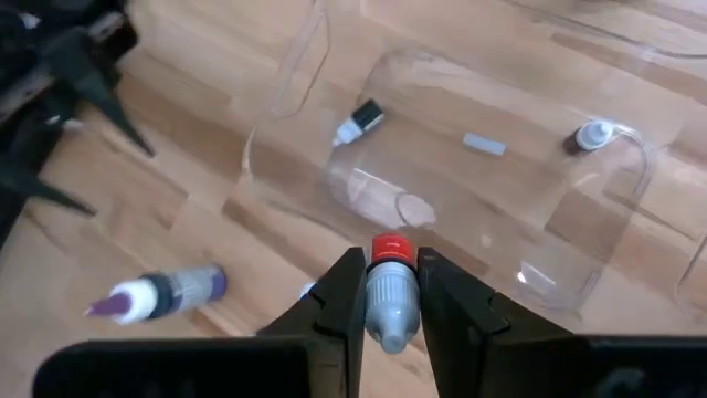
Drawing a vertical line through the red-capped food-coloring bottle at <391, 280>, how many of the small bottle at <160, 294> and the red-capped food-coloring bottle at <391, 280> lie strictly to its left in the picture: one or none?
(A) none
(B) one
(B)
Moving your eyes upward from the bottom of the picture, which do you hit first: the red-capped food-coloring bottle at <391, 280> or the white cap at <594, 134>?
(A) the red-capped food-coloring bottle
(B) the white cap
(A)
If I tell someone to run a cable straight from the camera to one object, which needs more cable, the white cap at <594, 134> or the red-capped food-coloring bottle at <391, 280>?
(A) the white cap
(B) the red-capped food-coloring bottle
(A)
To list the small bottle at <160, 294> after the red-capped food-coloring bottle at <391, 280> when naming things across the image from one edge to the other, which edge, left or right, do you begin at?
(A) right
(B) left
(A)
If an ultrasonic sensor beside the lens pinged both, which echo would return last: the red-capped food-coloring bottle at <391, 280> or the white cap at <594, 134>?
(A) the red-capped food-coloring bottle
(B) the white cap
(B)
